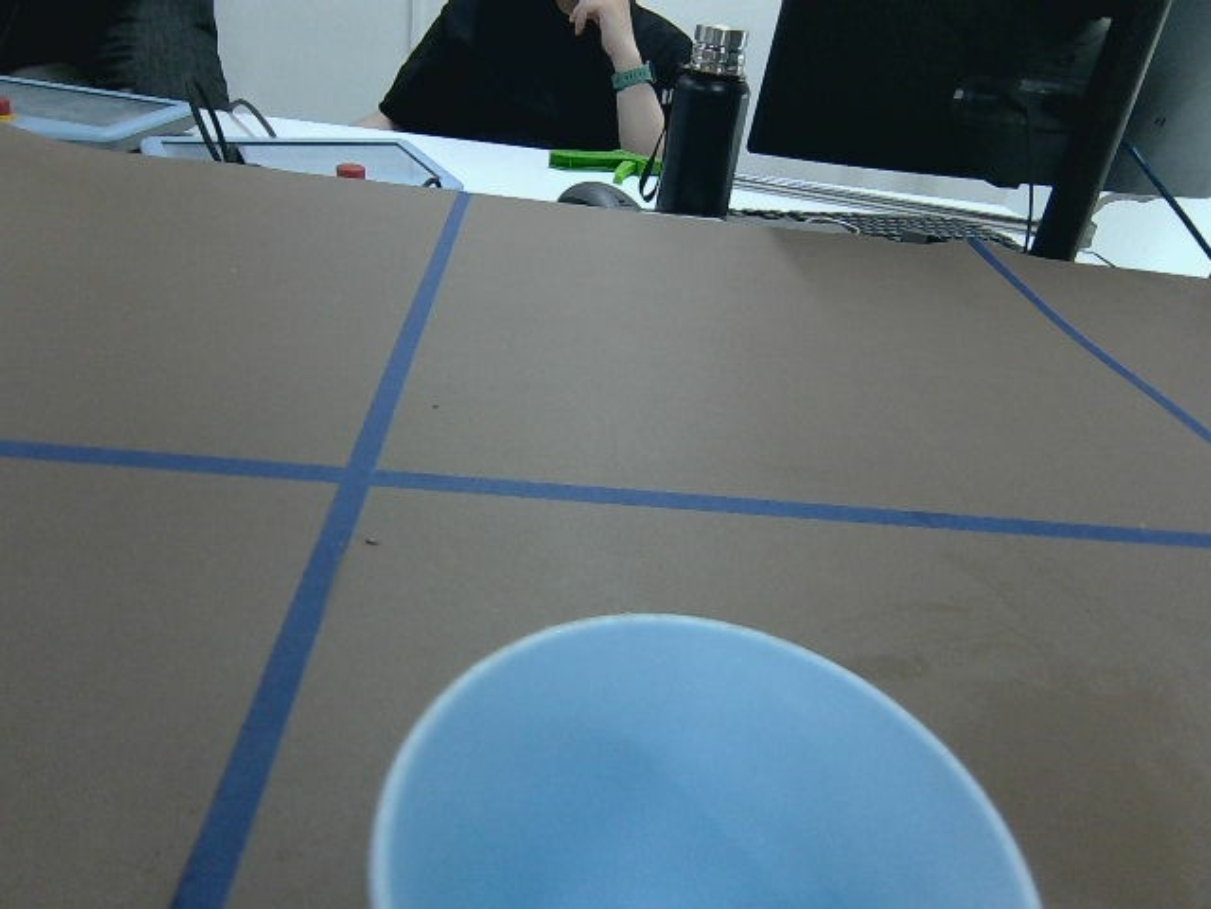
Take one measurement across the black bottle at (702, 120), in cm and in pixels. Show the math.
True size ≈ 6.6 cm
Endpoints: (670, 115), (742, 127)
Size in the image = sqrt((742 - 670)^2 + (127 - 115)^2) = 73 px
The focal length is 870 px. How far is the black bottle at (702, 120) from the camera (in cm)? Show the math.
Distance from the camera = focal length * true size / size in the image = 870 * 6.6 / 73 = 78.7 cm
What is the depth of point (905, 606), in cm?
28.7
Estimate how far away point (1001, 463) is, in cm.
38.4
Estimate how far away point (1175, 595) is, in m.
0.312
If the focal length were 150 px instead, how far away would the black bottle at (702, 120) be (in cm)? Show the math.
Distance from the camera = focal length * true size / size in the image = 150 * 6.6 / 73 = 13.6 cm
